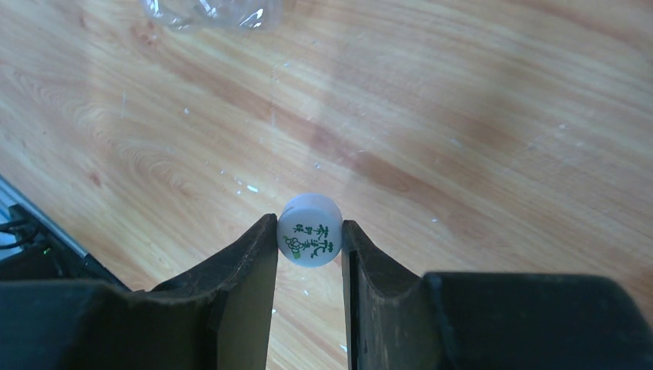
From the camera's view, which side of the bottle at (186,15) should you push, right or left, to slide it toward the white cap at (309,227)?
Answer:
left
Which of the white cap at (309,227) or the bottle at (186,15) leaves more empty space between itself and the top of the image?
Answer:
the white cap
In image terms, which way, right or left, should the gripper shift to go from the bottle at (186,15) over to the white cap at (309,227)?
Answer:
right
With y growing downward, would a filter keeping objects whose y is greater than the y of the bottle at (186,15) keep the white cap at (309,227)?
Answer:
yes
